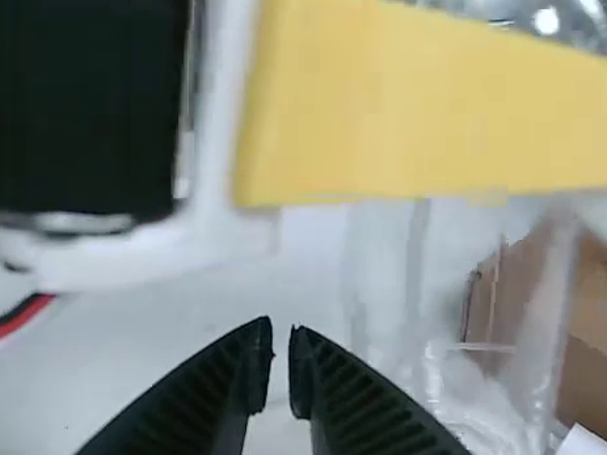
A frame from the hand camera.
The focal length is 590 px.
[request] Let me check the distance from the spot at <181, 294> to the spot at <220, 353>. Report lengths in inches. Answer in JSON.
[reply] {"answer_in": 10.6}
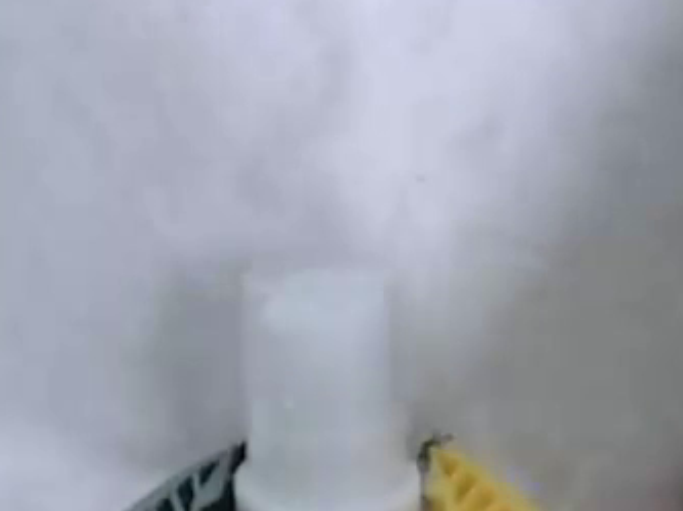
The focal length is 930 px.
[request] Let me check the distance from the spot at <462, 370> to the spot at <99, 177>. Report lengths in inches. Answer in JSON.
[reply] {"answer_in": 2.2}
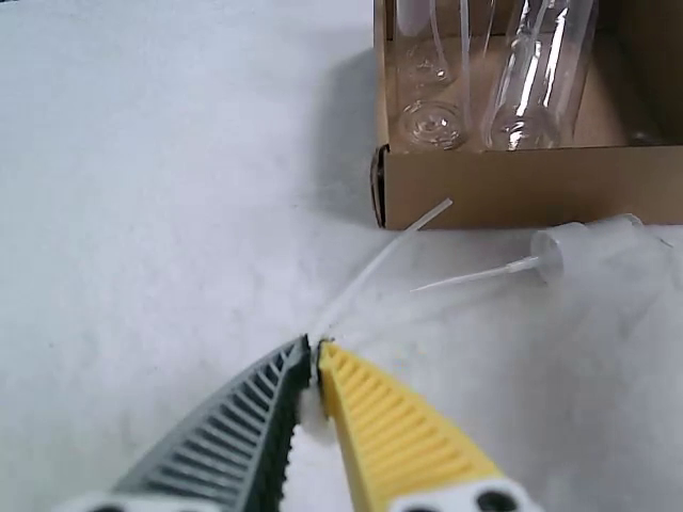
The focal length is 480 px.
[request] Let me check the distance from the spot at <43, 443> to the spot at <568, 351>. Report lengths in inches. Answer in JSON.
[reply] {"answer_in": 8.7}
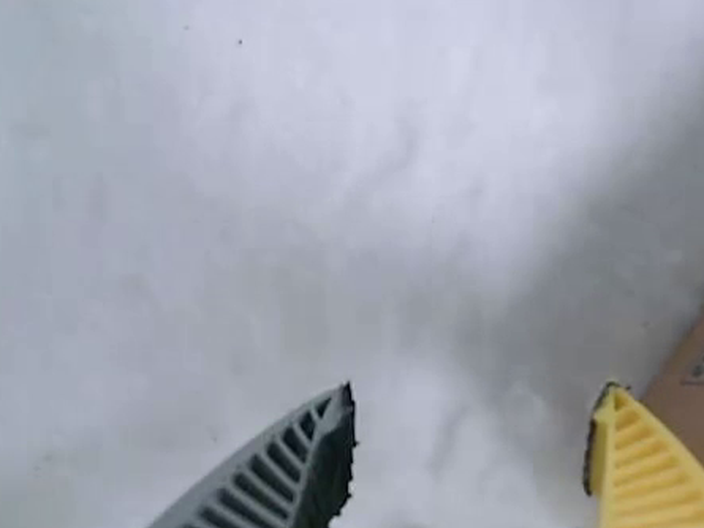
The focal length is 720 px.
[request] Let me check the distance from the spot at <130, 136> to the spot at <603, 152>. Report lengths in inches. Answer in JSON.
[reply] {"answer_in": 4.2}
